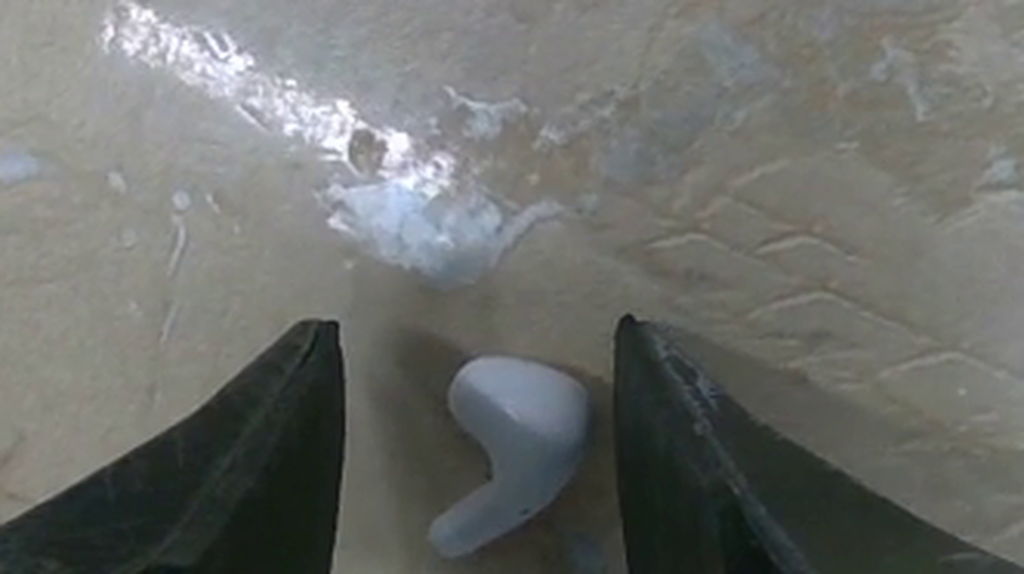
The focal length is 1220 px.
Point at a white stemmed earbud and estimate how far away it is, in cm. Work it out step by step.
Location: (528, 415)
Edge pixels: (501, 536), (525, 362)
Size in pixels = √((525 − 501)² + (536 − 362)²) = 176 px
Real size ≈ 2.4 cm
Depth = focal length × real size / size in pixels = 1220 × 2.4 / 176 = 16.6 cm
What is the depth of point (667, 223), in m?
0.148
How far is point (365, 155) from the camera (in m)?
0.157
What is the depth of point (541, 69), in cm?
14.9
